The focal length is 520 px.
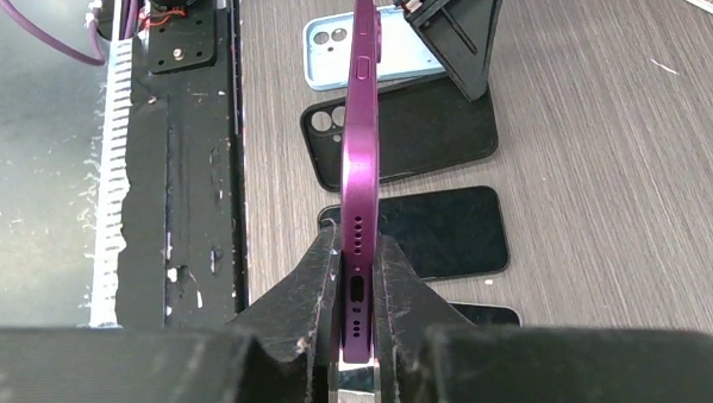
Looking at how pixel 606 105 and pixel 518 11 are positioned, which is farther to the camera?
pixel 518 11

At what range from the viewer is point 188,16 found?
0.52 meters

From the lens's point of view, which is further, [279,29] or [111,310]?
[279,29]

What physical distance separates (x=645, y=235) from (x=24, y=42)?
2.107ft

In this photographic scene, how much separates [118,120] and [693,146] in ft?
1.68

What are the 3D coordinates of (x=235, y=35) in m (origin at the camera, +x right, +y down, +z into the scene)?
(-0.126, -0.173, 0.530)

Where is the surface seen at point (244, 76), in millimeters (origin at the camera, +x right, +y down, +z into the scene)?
(-109, -122, 499)

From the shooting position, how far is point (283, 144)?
0.47 meters

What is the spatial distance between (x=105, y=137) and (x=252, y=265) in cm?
20.6

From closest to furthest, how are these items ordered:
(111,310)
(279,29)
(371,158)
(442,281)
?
(371,158), (442,281), (111,310), (279,29)

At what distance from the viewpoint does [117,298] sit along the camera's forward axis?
0.44 metres

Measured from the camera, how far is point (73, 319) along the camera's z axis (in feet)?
1.44

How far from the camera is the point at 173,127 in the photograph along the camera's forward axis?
0.49 m

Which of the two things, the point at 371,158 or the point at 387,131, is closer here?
the point at 371,158

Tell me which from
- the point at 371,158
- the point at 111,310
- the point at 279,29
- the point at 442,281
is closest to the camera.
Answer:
the point at 371,158

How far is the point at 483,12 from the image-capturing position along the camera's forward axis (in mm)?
350

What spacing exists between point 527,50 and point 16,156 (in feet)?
1.65

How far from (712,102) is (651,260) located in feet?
0.49

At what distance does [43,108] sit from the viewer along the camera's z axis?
1.724 feet

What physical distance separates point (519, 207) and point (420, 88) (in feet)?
0.45

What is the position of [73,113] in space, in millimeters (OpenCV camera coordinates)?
(-284, -89, 516)

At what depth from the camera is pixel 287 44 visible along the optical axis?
1.649 ft

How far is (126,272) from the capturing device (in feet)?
1.46
